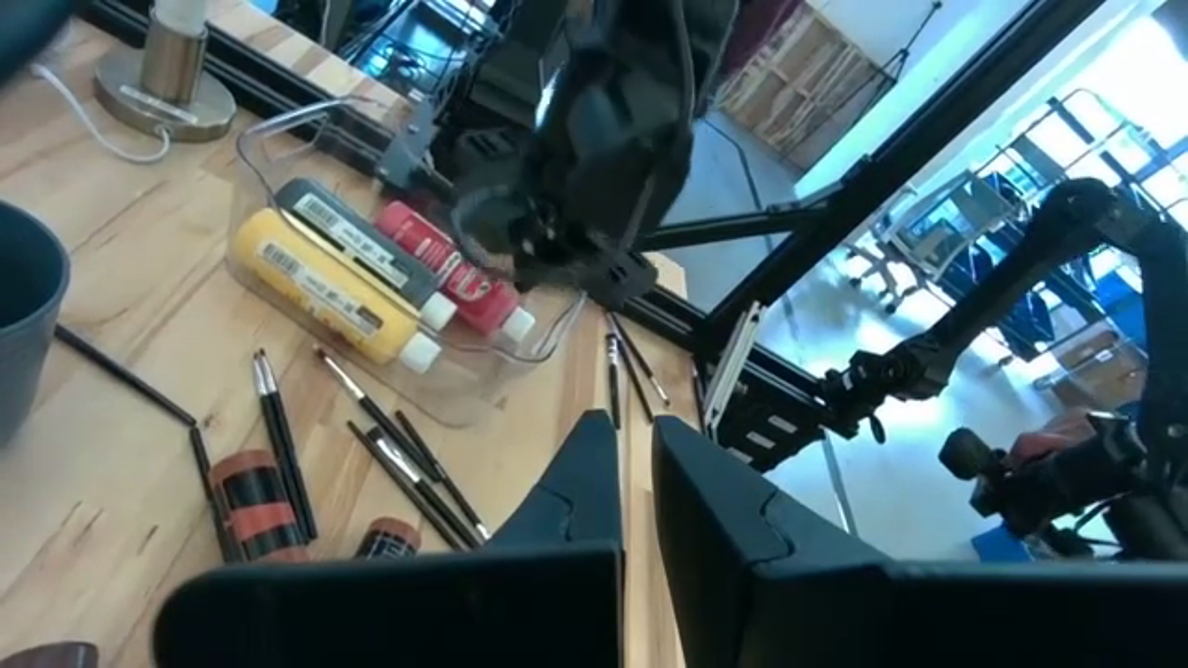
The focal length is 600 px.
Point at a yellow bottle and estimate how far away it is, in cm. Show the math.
Pixel: (286, 258)
Edge pixels: (241, 224), (432, 363)
Apparent size = sqrt((432 - 241)**2 + (363 - 224)**2) = 236 px
Physical size ~ 17.0 cm
Distance = focal length * physical size / apparent size = 600 * 17.0 / 236 = 43.2 cm
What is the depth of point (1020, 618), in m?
0.035
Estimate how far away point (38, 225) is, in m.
0.260
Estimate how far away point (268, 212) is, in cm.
44.2
